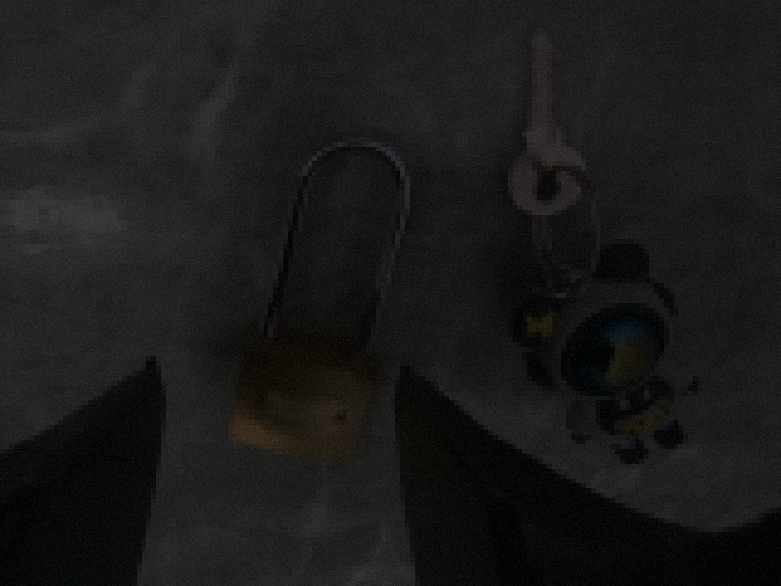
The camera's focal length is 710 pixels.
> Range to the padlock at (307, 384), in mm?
154 mm
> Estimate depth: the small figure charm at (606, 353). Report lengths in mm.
135 mm
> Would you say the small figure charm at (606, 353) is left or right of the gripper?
Right
